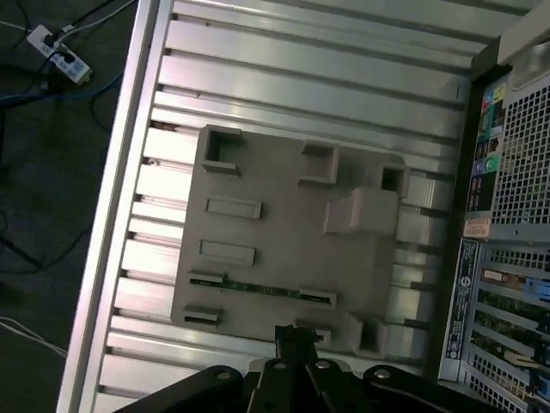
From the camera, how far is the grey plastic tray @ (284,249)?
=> 13.7 inches
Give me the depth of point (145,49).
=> 14.3 inches
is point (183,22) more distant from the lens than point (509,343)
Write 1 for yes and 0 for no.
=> 1
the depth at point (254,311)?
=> 13.6 inches
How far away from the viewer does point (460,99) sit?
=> 14.4 inches
